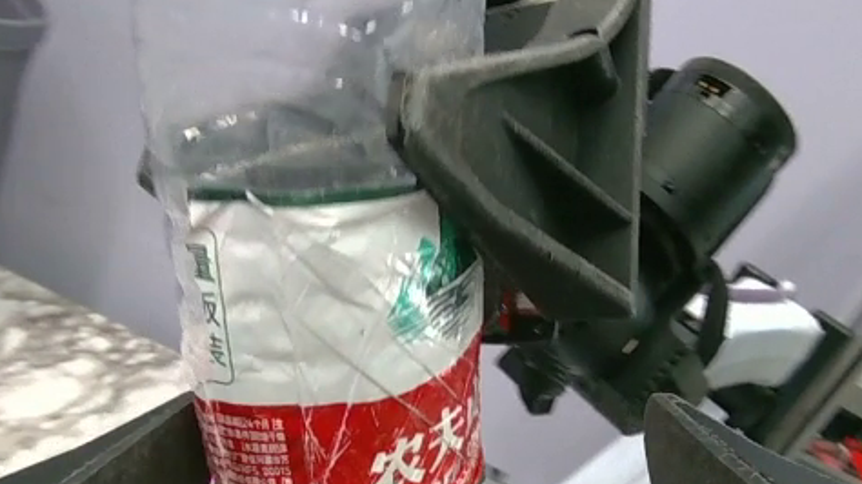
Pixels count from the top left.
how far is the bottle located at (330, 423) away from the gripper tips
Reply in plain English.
roughly 40 millimetres
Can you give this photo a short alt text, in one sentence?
A clear plastic bottle with a red and white label beside black robotic gripper parts, seen up close.
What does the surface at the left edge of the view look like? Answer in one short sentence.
It has a mottled pattern of pale and brownish-grey patches.
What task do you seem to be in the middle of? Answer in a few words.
Handling a labelled plastic bottle
